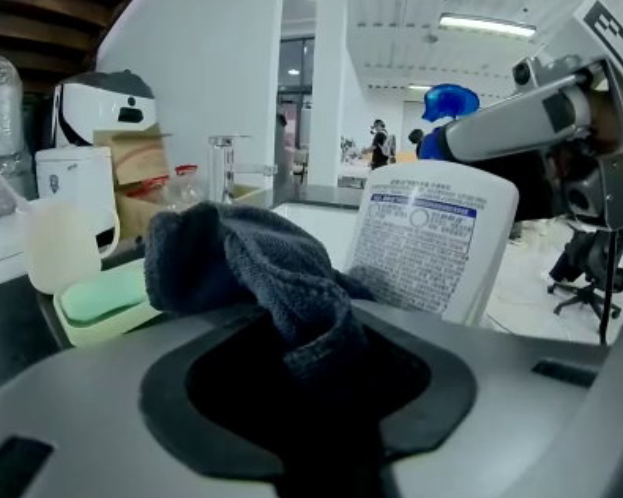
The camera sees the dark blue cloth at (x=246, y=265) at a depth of 93mm.
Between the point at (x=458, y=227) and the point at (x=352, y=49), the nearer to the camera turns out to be the point at (x=458, y=227).
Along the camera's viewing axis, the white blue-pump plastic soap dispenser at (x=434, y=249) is 113mm out.
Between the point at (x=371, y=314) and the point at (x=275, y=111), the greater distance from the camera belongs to the point at (x=275, y=111).
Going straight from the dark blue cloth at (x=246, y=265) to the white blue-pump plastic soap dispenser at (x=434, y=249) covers 88mm.
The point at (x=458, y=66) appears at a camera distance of 3294mm.
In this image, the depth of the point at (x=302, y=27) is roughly 3813mm.
